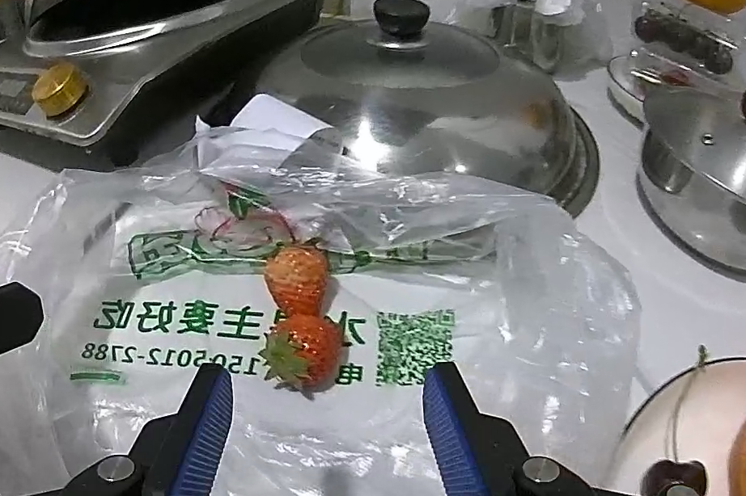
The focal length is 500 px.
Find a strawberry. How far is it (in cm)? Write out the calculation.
Location: (304, 347)
Endpoints: (267, 339), (339, 361)
Size in pixels = √((339 - 267)² + (361 - 339)²) = 75 px
Actual size ≈ 3.3 cm
Depth = focal length · actual size / size in pixels = 500 · 3.3 / 75 = 22.0 cm
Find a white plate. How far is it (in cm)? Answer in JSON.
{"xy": [722, 394], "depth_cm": 17.0}
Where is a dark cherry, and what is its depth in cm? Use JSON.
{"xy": [664, 471], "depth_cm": 14.8}
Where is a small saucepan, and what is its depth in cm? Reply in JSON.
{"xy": [727, 179], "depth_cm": 22.3}
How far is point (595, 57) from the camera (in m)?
0.49
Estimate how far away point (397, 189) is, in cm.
23.5
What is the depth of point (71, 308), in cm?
25.3
